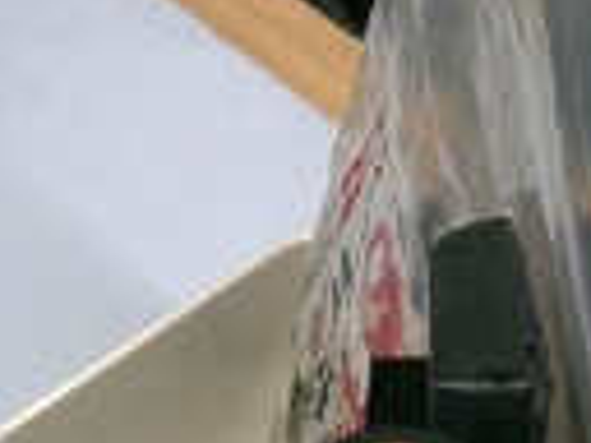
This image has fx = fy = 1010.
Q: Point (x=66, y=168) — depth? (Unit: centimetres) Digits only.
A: 44.8
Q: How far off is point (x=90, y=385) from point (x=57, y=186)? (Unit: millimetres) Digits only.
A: 189
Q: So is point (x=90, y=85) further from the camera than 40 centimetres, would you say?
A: Yes.
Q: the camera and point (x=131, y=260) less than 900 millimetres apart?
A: Yes.
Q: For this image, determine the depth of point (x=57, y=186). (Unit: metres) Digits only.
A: 0.439
